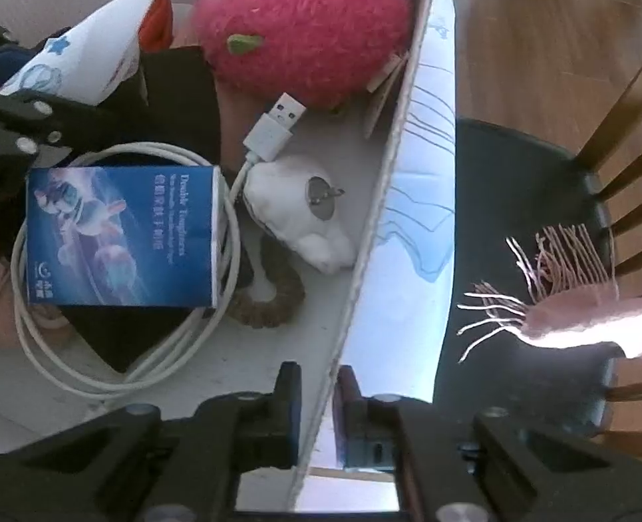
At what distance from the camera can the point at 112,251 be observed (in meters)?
0.169

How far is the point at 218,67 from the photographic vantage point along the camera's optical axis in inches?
7.80

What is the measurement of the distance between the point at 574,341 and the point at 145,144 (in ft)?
1.478

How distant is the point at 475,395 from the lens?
0.507 m

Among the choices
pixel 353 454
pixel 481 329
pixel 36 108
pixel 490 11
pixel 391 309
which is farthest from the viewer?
pixel 490 11

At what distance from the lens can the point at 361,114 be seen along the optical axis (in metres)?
0.240

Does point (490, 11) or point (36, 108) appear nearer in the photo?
point (36, 108)

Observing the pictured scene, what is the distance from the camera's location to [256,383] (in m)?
0.211

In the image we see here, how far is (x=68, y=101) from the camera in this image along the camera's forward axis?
6.18 inches

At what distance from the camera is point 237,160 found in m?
0.224

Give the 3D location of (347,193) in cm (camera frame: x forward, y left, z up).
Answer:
(23.1, -1.2, 3.2)

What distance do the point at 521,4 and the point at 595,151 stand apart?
94.8 cm

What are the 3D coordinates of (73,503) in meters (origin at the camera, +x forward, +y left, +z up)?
(0.054, 0.033, -0.032)

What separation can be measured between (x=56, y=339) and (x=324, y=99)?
159 millimetres

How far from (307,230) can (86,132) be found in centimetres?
9.7

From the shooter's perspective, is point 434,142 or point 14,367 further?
point 434,142

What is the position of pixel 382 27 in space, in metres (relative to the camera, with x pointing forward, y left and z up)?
(0.185, -0.025, 0.095)

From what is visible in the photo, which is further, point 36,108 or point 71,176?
point 71,176

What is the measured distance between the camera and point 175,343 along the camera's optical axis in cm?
20.3

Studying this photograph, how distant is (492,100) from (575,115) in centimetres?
23.1

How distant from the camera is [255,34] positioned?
0.178 meters

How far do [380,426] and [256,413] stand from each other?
26 millimetres

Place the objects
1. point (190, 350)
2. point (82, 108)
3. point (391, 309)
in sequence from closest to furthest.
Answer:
point (82, 108)
point (190, 350)
point (391, 309)
